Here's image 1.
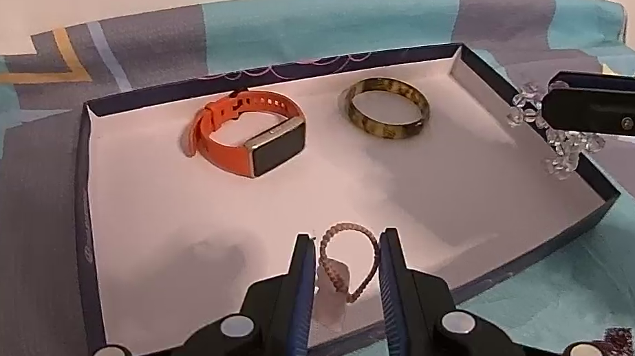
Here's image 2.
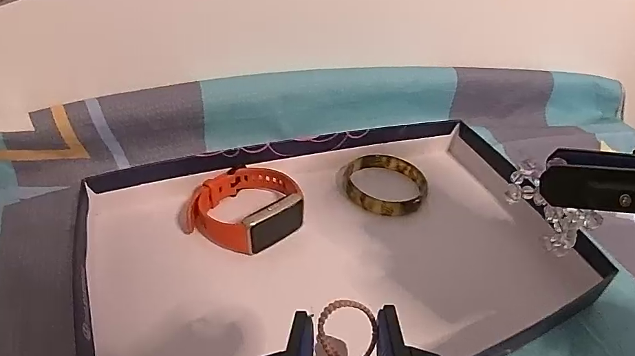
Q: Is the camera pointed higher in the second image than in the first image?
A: Yes
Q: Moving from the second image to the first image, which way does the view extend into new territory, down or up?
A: Down
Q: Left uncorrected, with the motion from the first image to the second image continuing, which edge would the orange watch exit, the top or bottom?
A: Bottom
